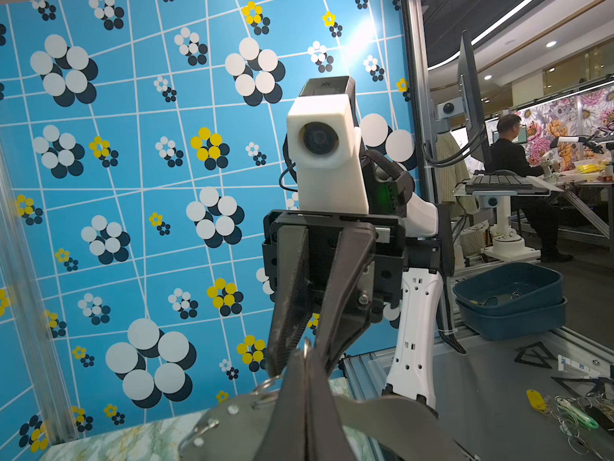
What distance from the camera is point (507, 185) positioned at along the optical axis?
1.888 ft

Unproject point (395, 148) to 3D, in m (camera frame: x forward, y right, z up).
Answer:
(0.658, 0.228, 0.199)

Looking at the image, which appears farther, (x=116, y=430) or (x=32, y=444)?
(x=116, y=430)

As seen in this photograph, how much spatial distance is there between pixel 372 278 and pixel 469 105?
569mm

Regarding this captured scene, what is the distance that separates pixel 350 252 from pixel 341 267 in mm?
11

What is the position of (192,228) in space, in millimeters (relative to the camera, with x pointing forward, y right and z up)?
(632, -282, 8)

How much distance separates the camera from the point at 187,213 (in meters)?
0.62

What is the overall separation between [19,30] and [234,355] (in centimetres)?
85.1

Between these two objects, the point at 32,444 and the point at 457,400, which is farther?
the point at 32,444

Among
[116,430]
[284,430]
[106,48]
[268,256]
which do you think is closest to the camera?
[284,430]

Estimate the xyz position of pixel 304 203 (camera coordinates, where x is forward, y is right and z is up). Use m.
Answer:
(0.184, -0.001, 0.019)

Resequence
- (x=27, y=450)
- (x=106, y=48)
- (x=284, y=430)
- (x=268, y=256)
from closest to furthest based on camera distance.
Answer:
(x=284, y=430)
(x=268, y=256)
(x=106, y=48)
(x=27, y=450)

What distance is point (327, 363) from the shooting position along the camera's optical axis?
0.11 metres

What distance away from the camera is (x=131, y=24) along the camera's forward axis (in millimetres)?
544

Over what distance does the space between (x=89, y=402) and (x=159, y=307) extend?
0.944ft

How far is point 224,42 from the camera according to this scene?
0.57 meters

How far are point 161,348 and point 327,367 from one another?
0.71m

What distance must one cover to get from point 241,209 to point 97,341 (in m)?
0.47

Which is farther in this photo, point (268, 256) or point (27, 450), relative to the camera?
point (27, 450)

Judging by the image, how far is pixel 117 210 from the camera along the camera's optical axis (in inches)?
23.82

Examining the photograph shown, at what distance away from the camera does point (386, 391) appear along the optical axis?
411 mm

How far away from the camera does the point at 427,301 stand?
42.9 cm

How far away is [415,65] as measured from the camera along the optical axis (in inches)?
23.92
